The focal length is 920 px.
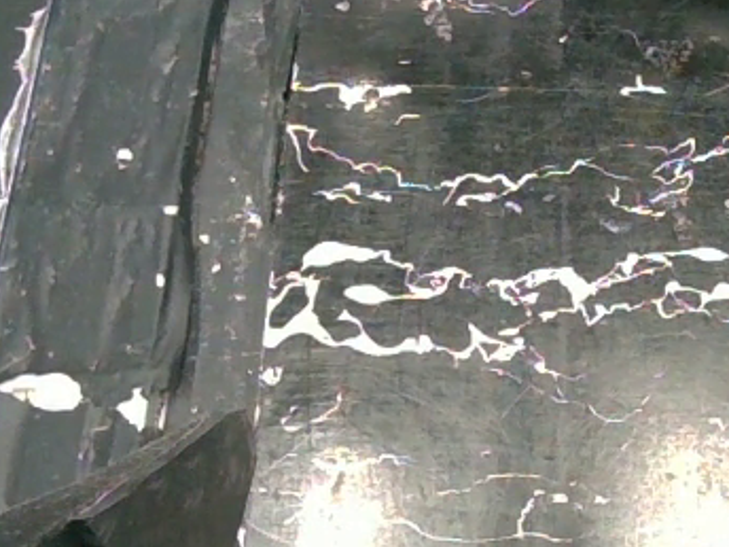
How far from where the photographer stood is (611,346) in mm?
306

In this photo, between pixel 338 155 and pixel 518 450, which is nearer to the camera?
pixel 518 450

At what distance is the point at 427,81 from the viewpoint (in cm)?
35.1

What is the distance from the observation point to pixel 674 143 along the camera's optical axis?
0.33 meters

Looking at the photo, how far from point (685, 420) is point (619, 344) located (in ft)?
0.11

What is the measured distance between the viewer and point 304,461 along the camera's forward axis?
0.31 m

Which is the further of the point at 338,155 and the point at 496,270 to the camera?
the point at 338,155

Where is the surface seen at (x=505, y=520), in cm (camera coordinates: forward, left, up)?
(29.4, -4.6, -8.1)

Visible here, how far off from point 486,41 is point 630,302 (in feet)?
0.38

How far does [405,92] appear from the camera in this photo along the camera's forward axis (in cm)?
35.1

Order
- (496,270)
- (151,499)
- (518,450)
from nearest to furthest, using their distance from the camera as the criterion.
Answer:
(151,499) → (518,450) → (496,270)

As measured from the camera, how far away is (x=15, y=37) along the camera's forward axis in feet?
1.26

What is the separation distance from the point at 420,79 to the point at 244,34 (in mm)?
74

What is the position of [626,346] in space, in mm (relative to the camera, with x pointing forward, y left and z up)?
(305, -90, -25)

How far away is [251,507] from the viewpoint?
1.021 ft

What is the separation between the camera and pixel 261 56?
370 mm

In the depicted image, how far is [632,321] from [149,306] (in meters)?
0.17

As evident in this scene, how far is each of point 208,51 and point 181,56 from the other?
11mm

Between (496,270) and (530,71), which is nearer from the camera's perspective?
(496,270)

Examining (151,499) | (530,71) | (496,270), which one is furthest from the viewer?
(530,71)

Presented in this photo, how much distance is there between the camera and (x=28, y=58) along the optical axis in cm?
38.2

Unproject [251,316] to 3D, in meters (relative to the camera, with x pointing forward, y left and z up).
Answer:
(0.337, 0.039, -0.016)

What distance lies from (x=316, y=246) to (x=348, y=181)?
0.03 metres
